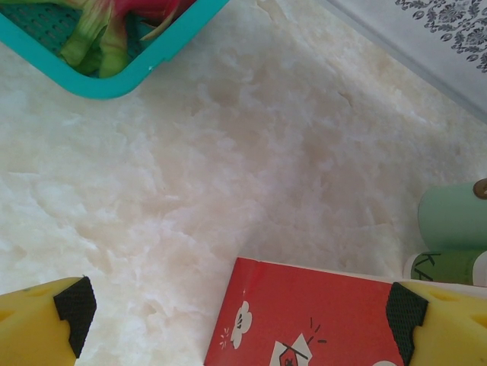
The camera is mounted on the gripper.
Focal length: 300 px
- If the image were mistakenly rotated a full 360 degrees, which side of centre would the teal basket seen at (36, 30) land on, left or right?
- Left
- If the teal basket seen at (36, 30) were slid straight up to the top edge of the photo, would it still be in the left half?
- Yes
